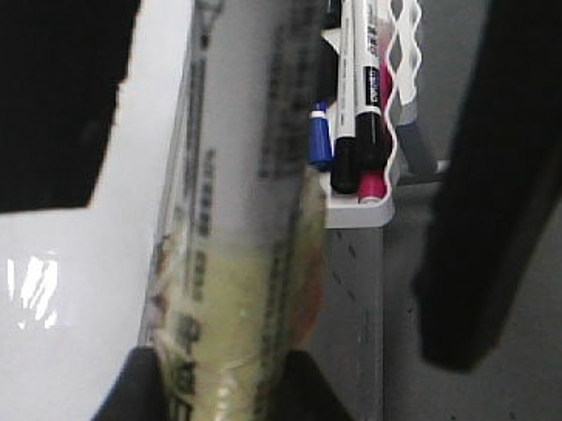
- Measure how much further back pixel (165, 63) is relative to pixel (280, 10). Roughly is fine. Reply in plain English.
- Looks like 22 centimeters.
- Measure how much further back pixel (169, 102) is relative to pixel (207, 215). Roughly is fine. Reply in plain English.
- Looks like 20 centimeters.
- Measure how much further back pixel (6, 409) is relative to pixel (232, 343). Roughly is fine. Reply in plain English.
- Looks like 13 centimeters.
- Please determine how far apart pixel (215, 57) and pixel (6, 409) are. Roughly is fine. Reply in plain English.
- I'd say 17 centimeters.
